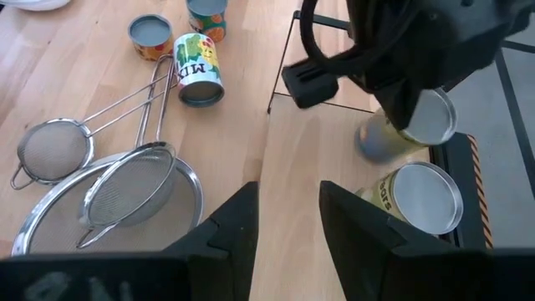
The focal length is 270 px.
the silver-topped can seen at [383, 142] left/right from fingers (centimeters; count right as positive): 12
depth reading for the silver-topped can seen at [383, 142] (centimeters): 30
